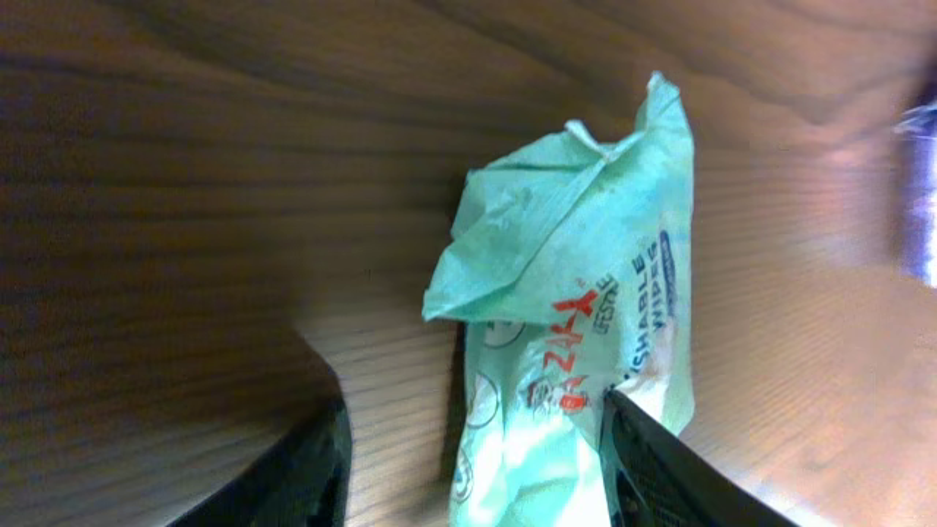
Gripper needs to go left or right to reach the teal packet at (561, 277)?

Right

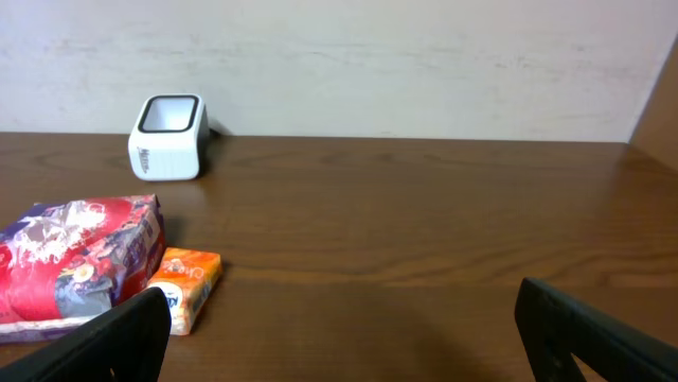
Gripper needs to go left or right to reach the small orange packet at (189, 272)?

Left

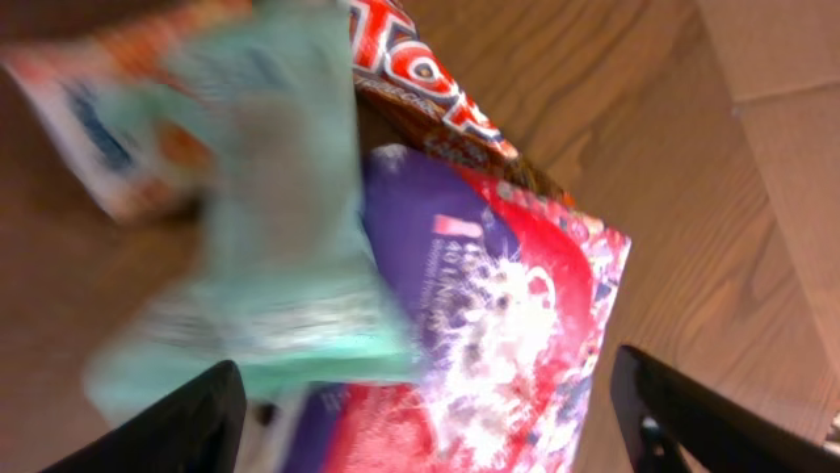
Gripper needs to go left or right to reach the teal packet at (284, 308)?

Left

